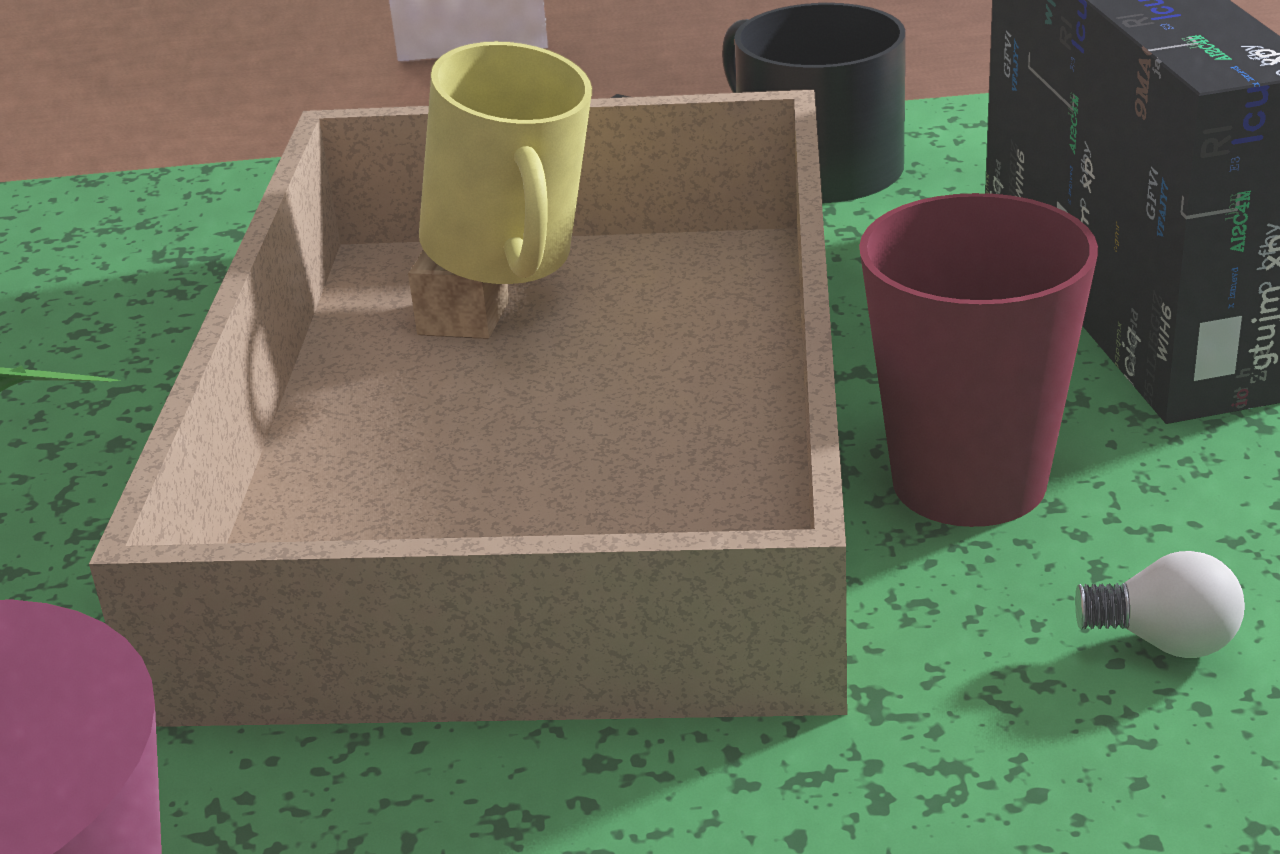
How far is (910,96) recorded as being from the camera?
279.9 cm

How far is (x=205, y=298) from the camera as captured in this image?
973mm

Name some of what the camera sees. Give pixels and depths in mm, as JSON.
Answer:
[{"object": "mug", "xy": [840, 91], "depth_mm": 983}]

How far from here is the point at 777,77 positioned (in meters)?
0.986

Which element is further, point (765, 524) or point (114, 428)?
point (114, 428)

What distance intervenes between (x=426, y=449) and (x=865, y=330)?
218mm

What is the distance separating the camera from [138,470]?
707mm

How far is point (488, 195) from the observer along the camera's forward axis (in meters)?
0.860

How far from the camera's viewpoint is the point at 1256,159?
0.759m

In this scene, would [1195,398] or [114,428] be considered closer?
[1195,398]

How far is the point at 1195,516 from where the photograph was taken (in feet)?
2.512

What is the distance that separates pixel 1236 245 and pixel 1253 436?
0.280 ft

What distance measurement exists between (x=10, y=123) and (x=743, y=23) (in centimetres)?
217.3

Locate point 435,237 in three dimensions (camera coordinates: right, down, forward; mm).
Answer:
(-95, -88, 889)

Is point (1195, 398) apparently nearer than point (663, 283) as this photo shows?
Yes

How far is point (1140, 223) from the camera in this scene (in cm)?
81.0

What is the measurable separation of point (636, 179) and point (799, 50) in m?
0.148

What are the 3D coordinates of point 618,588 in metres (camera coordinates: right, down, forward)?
(-0.007, 0.055, 0.655)
